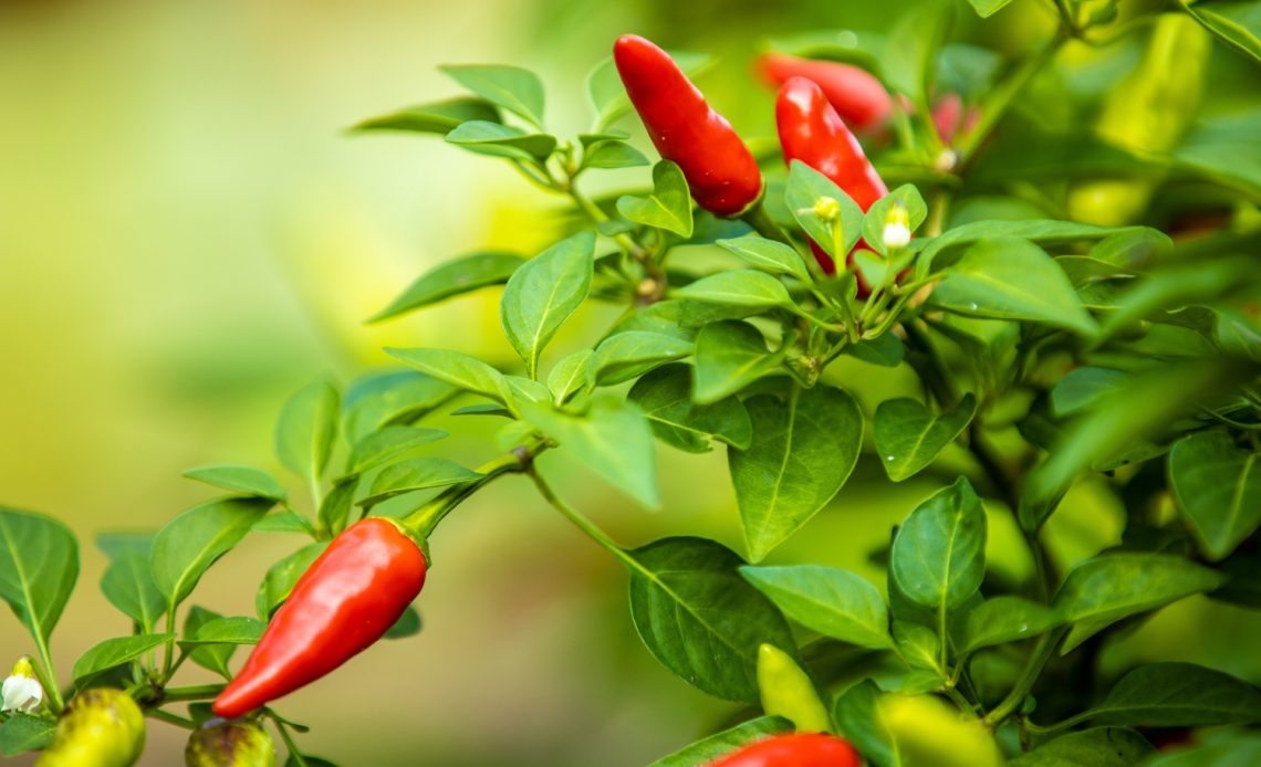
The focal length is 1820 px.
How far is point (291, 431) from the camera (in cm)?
37.1
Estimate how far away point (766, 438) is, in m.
0.319
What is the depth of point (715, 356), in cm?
29.5
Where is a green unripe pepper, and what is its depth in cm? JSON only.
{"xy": [1146, 118], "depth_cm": 43.1}
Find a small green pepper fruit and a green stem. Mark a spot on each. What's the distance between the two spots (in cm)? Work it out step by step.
Small green pepper fruit: at (790, 692), depth ≈ 30.3 cm
Green stem: at (1025, 678), depth ≈ 30.7 cm
Offset across the image ≈ 4.0 cm
Depth offset = 30.7 - 30.3 = 0.4 cm
Distance = √(offset across the image² + depth offset²) = √(4.0² + 0.4²) = 4.0 cm
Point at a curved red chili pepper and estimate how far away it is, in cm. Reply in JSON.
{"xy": [330, 615], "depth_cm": 30.2}
